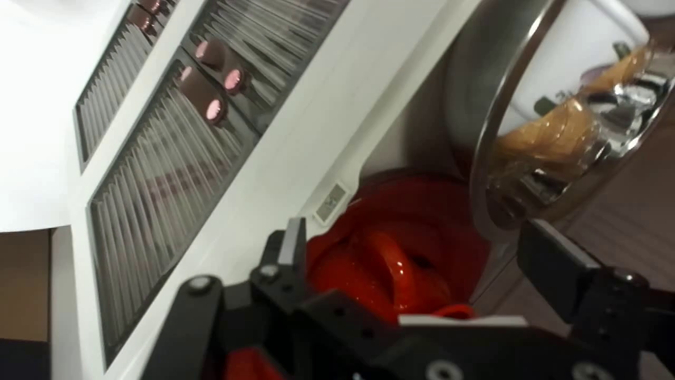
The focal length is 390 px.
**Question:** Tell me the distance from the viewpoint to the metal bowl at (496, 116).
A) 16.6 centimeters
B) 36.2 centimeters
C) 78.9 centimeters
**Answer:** A

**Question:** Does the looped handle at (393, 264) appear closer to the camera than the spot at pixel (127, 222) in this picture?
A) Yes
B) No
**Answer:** A

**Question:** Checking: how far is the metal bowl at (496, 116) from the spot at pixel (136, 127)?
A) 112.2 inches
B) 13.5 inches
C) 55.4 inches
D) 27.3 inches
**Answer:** B

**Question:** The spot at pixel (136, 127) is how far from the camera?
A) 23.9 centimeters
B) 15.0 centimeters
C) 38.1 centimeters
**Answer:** C

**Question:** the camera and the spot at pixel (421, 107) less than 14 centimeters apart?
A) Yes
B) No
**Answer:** B

